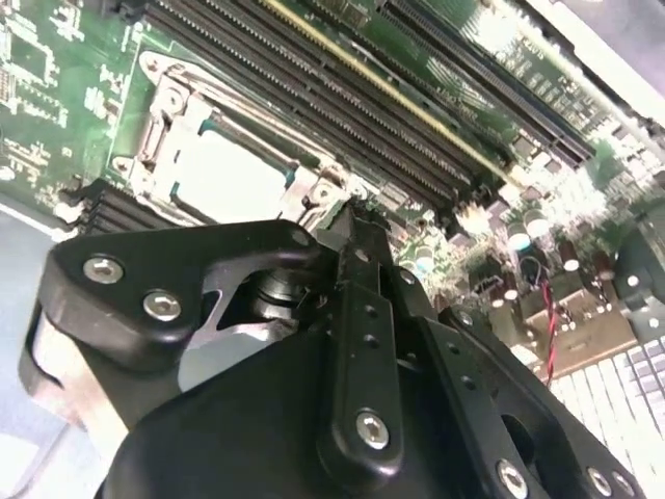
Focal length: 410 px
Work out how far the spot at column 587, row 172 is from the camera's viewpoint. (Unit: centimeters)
15.4
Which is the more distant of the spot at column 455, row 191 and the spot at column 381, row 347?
spot at column 455, row 191
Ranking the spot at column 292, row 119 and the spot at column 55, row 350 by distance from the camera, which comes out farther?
spot at column 292, row 119
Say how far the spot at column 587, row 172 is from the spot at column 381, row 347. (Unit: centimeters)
12.3
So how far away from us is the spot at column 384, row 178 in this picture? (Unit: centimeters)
16.8
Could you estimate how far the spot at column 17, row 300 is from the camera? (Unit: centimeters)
19.5
